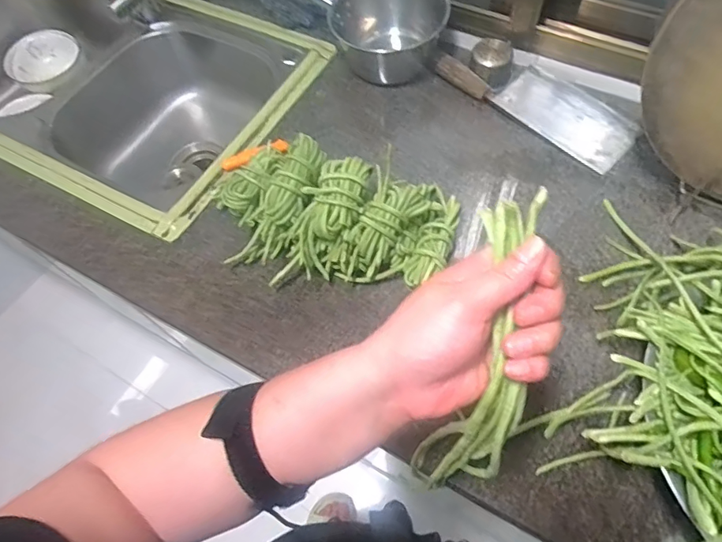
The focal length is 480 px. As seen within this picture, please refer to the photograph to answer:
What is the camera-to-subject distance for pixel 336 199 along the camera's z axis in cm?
55.8

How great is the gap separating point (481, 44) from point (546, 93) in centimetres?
12.5

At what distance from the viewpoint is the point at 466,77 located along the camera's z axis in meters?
0.73

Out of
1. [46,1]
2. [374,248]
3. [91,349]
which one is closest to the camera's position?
[374,248]

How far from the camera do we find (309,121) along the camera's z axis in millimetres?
729

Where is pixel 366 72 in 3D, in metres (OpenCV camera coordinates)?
(0.009, -0.318, 0.772)

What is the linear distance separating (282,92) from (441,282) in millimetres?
586

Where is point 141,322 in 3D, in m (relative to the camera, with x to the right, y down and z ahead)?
(-0.630, 0.149, 1.407)

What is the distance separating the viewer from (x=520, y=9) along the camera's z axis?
0.69 metres

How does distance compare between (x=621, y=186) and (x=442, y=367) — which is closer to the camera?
(x=442, y=367)

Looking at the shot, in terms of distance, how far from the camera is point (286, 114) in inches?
29.40

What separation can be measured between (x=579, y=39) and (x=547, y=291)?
621 millimetres

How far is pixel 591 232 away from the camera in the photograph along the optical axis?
23.82 inches

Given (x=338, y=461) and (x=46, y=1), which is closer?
(x=338, y=461)

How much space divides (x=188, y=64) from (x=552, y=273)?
885 mm

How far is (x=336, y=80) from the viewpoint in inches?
30.39

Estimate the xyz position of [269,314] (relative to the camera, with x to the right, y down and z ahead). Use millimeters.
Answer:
(-112, 53, 597)

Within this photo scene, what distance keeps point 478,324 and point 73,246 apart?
0.62 metres

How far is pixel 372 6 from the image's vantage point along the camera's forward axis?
28.61 inches

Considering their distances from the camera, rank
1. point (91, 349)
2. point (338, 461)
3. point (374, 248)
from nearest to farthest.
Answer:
point (338, 461), point (374, 248), point (91, 349)

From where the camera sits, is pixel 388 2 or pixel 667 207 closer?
pixel 667 207

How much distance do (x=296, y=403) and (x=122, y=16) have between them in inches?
33.54

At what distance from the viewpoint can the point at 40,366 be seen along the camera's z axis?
4.583 feet
